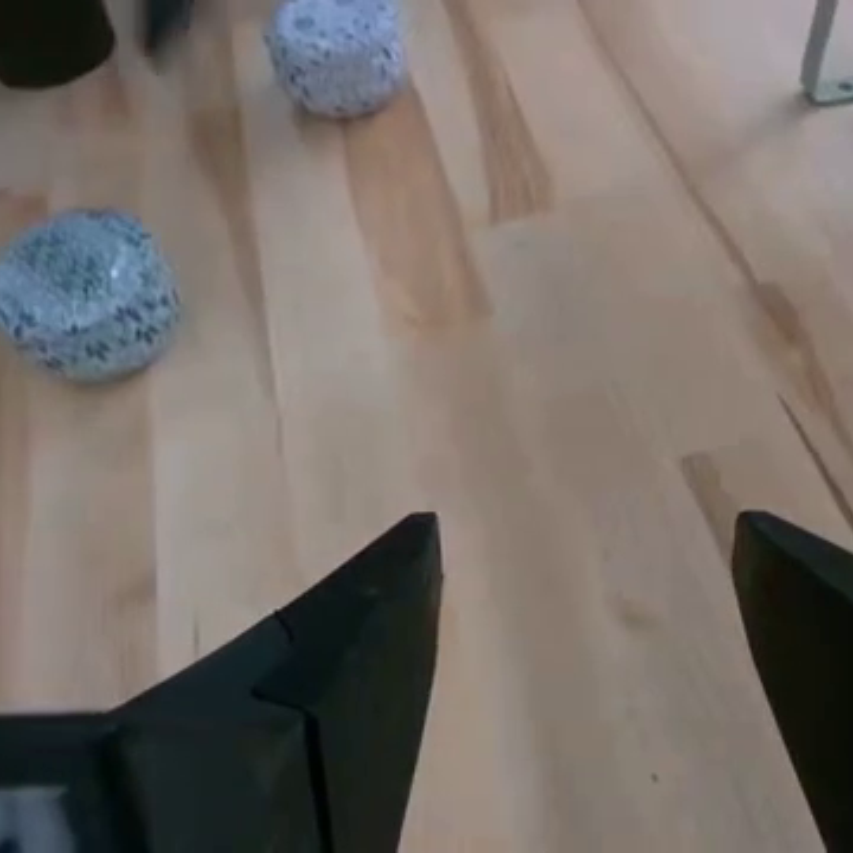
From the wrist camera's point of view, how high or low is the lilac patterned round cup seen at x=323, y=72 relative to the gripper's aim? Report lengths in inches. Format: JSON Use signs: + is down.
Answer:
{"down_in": -3.2}
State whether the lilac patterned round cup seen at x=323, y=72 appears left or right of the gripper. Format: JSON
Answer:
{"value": "left"}
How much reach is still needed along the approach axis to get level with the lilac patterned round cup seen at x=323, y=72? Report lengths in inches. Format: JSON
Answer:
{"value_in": 11.0}
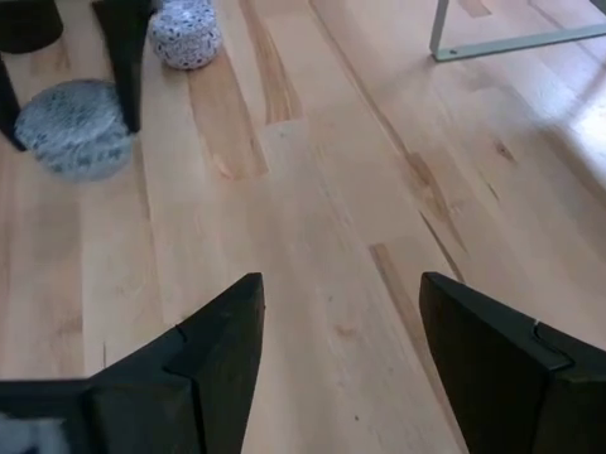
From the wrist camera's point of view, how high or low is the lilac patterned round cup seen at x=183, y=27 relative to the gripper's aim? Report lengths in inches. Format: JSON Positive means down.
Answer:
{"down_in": -3.5}
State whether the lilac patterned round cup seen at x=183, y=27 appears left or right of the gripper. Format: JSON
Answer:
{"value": "left"}
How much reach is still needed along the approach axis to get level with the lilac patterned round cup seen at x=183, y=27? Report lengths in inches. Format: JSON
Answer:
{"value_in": 10.9}
